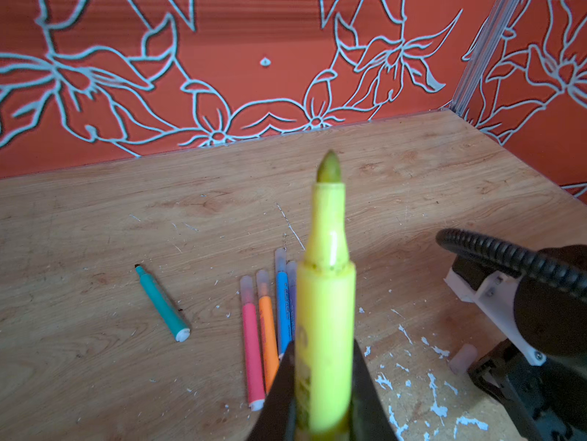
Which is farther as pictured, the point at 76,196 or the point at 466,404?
the point at 76,196

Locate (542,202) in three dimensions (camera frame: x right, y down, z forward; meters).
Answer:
(0.481, -0.033, 0.431)

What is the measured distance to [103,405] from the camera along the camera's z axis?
0.263 metres

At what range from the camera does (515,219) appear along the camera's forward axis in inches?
15.87

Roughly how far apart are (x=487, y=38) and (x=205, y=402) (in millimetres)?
898

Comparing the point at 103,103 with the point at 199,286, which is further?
the point at 103,103

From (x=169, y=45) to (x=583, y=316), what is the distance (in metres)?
0.564

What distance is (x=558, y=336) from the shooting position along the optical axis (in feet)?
0.360

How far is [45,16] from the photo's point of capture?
36.9 centimetres

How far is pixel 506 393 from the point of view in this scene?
0.174 m

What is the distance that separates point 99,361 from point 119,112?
0.386 meters

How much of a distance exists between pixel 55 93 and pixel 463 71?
89.8 centimetres

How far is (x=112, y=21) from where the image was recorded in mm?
389

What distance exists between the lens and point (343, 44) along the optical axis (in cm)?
49.9

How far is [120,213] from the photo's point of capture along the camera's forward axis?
416mm

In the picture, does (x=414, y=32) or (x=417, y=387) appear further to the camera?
(x=414, y=32)

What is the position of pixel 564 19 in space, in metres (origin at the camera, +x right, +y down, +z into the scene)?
(0.561, -0.388, 0.443)

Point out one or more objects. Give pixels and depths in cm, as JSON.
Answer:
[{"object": "yellow pen", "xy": [324, 248], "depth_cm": 6.5}, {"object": "table", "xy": [73, 228], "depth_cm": 39.8}]
